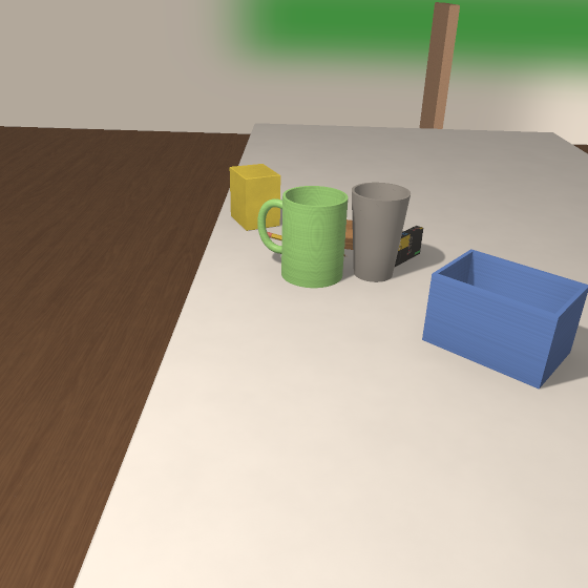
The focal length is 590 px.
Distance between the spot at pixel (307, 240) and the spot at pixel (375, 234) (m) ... 0.079 m
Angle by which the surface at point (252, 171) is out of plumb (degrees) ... 90°
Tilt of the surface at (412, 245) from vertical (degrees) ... 0°
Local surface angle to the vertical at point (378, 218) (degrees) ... 6°
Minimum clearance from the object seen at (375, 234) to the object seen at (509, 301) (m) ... 0.093 m
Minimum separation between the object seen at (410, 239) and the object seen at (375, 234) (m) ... 0.007 m
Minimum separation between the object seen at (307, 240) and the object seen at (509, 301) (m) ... 0.139 m
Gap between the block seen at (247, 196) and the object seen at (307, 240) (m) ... 0.103 m
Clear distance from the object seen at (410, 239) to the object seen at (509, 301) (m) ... 0.122 m
